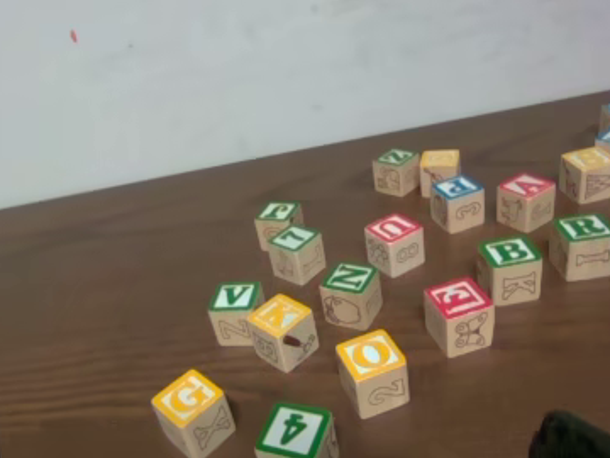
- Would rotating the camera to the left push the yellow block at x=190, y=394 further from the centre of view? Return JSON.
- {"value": "no"}
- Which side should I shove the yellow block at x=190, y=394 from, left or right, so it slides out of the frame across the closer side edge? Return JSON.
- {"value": "right"}
